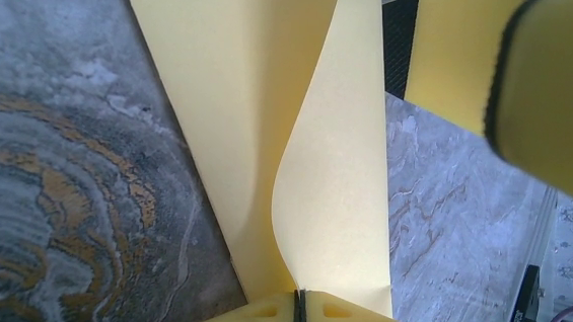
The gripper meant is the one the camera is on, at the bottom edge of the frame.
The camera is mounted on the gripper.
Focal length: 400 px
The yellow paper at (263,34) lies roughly 6.4 cm from the fingertips.
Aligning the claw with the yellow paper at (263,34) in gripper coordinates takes 0.8 cm left and 6.0 cm up.
